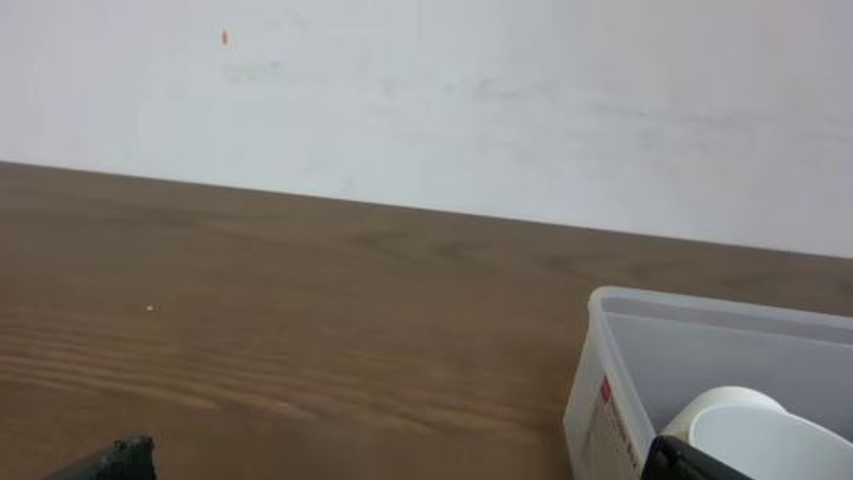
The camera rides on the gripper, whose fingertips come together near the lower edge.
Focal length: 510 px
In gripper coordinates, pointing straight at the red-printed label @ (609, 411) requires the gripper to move down.
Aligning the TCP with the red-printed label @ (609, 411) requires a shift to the right.
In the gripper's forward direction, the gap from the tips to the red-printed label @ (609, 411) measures 5 inches.
